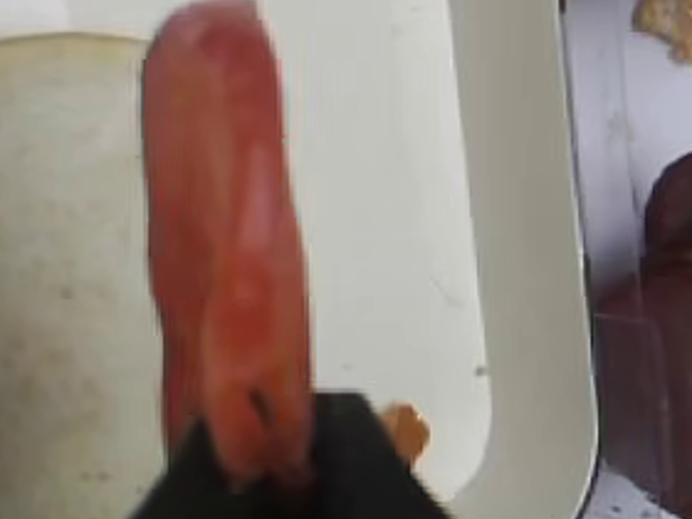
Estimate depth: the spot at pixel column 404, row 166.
262 millimetres

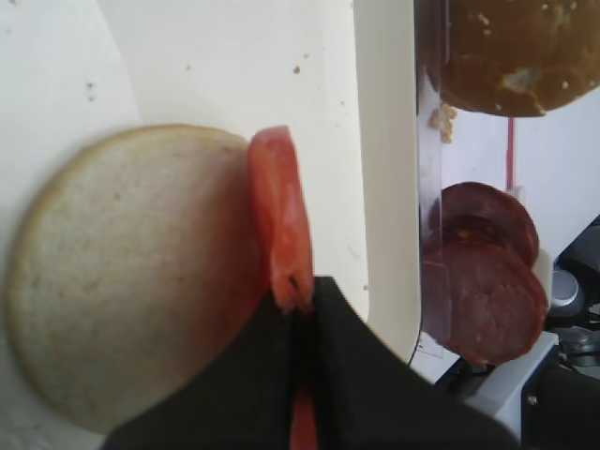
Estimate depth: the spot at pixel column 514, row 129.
346 millimetres

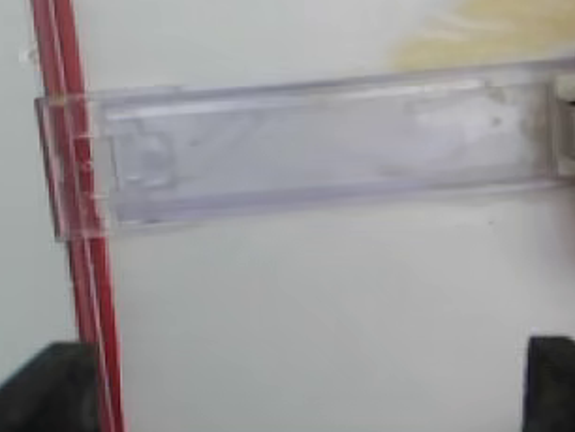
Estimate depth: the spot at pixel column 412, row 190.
249 millimetres

